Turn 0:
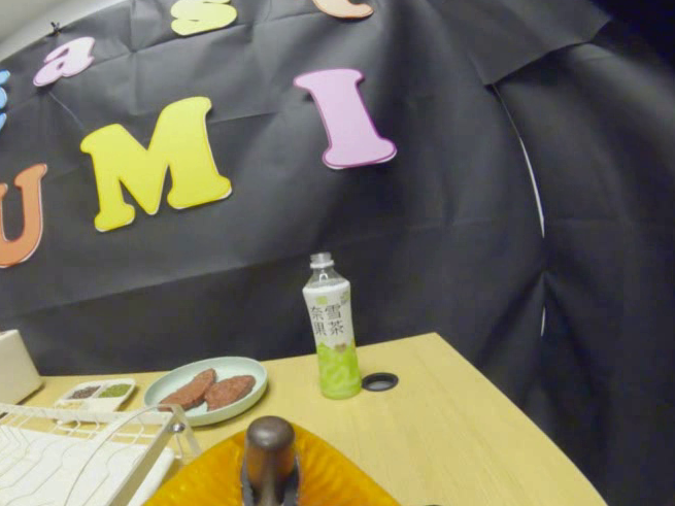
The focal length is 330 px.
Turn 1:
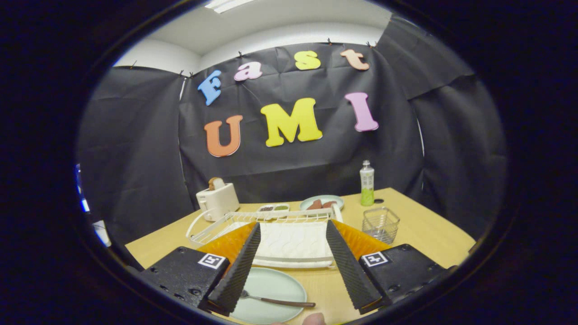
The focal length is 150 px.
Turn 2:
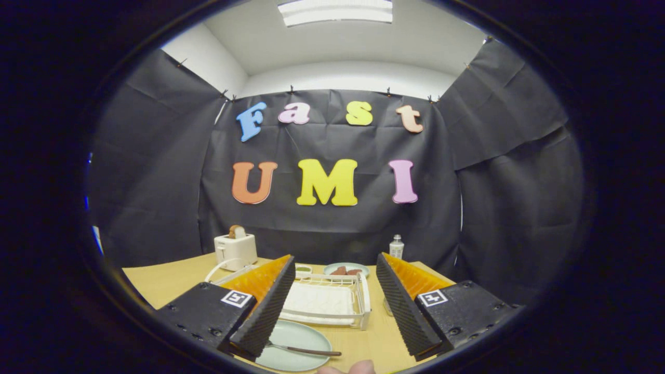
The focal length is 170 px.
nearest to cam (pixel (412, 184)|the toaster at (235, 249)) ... the toaster at (235, 249)
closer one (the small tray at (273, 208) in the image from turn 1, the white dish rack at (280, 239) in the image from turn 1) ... the white dish rack
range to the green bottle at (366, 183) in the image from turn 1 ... 530 millimetres
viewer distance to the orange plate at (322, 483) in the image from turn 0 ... 84 millimetres
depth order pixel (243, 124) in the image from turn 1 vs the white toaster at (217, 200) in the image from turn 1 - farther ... pixel (243, 124) in the image from turn 1
